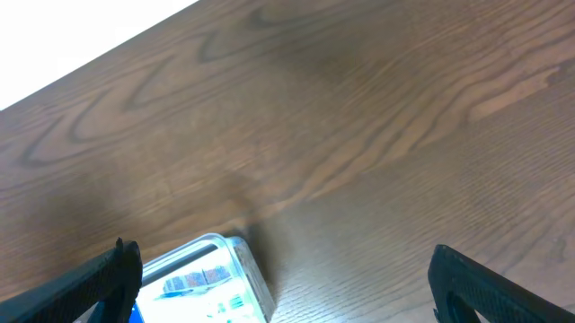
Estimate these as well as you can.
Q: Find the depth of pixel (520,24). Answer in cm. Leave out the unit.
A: 37
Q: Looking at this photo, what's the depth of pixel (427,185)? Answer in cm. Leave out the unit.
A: 36
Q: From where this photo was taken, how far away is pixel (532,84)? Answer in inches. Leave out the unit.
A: 14
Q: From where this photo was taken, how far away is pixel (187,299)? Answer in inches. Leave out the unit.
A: 13
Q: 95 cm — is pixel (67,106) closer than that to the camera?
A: yes
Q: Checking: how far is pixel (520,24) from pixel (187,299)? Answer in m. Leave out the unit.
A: 0.53
